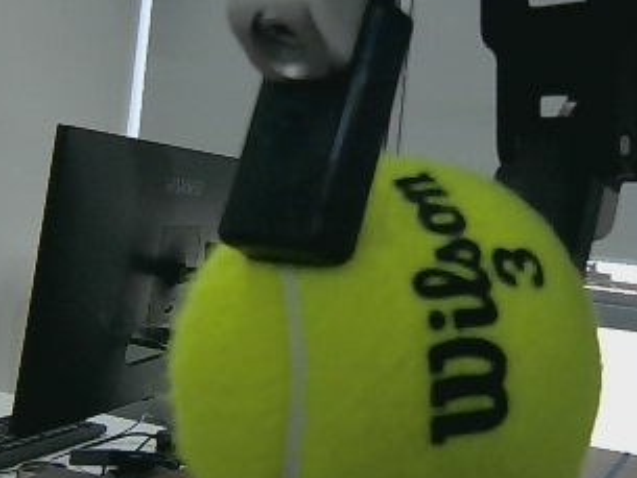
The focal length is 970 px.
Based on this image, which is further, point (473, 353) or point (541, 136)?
point (541, 136)

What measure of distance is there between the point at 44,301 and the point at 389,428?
906 millimetres

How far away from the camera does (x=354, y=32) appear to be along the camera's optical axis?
0.458 feet

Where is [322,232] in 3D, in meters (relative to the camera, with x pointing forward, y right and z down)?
(0.137, 0.001, -0.001)

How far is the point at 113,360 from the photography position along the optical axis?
1.14m

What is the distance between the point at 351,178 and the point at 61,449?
1297 mm

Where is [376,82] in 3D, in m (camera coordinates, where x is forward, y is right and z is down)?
(0.142, 0.009, -0.023)

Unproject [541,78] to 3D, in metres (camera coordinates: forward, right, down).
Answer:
(0.214, 0.050, -0.036)

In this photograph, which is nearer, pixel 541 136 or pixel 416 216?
pixel 416 216

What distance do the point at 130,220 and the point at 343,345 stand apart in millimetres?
1021

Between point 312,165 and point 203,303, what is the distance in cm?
2.9

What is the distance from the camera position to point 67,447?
1366mm

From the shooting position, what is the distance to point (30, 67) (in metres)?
2.53

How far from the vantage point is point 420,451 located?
140mm

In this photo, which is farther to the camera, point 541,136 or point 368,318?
point 541,136

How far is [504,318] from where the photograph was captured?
5.73 inches

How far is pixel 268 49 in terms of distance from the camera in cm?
13.9

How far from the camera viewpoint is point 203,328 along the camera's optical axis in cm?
14.9

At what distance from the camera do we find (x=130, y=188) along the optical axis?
1.13 metres

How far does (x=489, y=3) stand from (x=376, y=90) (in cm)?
8.8

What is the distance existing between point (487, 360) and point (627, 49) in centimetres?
9.4
